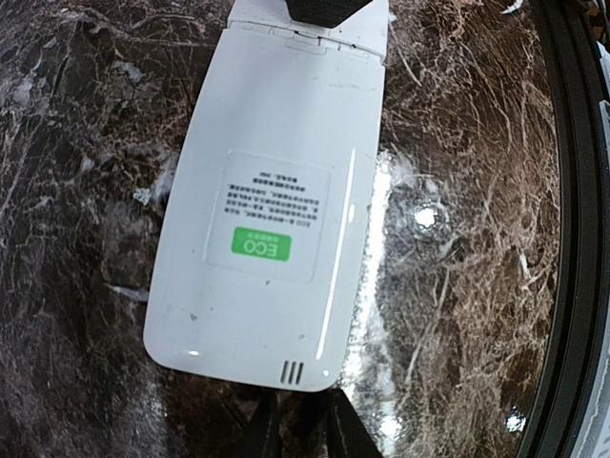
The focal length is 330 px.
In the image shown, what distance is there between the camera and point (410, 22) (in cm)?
11.9

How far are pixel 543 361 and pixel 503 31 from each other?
0.169m

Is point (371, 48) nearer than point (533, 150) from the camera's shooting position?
Yes

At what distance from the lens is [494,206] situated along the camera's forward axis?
115 mm

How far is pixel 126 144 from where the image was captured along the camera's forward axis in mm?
97

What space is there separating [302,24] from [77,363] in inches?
5.29

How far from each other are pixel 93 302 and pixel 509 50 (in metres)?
0.217

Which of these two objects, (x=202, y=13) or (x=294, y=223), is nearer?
(x=294, y=223)

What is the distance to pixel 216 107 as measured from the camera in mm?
85

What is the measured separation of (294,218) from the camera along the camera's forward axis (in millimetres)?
84

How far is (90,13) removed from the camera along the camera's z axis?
9.9 centimetres

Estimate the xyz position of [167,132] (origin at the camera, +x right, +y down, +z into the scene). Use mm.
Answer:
(-43, -32, 99)

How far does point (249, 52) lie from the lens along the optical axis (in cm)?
8.9

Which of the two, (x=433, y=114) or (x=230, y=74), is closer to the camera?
(x=230, y=74)

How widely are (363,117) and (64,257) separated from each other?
0.347 feet

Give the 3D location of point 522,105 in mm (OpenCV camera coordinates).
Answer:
(110, -61, 125)

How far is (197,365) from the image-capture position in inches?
3.04

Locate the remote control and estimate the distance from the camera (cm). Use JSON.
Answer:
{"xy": [267, 192], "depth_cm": 8.4}
